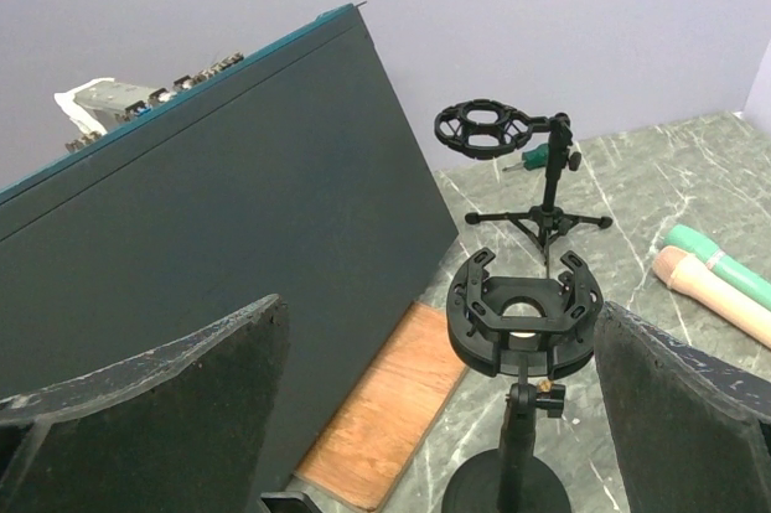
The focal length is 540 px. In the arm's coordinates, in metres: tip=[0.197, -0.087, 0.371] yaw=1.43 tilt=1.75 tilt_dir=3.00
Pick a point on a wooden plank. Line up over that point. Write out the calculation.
Wooden plank: pixel (353, 465)
Spot straight below the gripper: below the picture
Error right in the picture ~ -0.082 m
Error up in the picture ~ 0.129 m
Picture right, in the arm's axes = (cos(yaw), sin(yaw)) = (cos(1.43), sin(1.43)) = (0.140, 0.990)
Picture up, in the arm's axes = (-sin(yaw), cos(yaw)) = (-0.990, 0.140)
Move = error right * picture right + error up * picture up = -0.082 * (0.140, 0.990) + 0.129 * (-0.990, 0.140) = (-0.139, -0.063) m
Goal = tip + move = (0.197, -0.087) + (-0.139, -0.063) = (0.058, -0.150) m
Distance to move = sqrt((-0.139)**2 + (-0.063)**2) = 0.153 m
Lined up already (within 0.02 m)? 0.153 >= 0.02, so no
